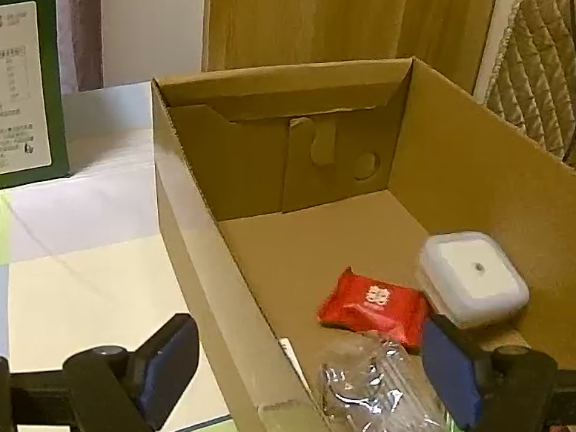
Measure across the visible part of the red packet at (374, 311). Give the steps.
True size ≈ 3.5 cm
Endpoints: (368, 332), (383, 281)
Apparent size = √((383 − 368)² + (332 − 281)²) = 53 px
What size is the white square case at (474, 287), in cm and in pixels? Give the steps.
True size ≈ 7.3 cm
Endpoints: (438, 235), (500, 324)
Apparent size = √((500 − 438)² + (324 − 235)²) = 108 px
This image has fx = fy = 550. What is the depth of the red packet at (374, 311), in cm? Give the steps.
Depth = focal length × true size / apparent size = 550 × 3.5 / 53 = 36.3 cm
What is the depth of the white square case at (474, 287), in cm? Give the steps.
Depth = focal length × true size / apparent size = 550 × 7.3 / 108 = 37.2 cm
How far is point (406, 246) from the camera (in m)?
0.448
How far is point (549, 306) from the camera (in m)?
0.344
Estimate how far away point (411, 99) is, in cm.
44.8
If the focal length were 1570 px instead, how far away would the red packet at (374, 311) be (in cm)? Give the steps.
Depth = focal length × true size / apparent size = 1570 × 3.5 / 53 = 103.7 cm
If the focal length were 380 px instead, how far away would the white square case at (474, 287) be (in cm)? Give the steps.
Depth = focal length × true size / apparent size = 380 × 7.3 / 108 = 25.7 cm
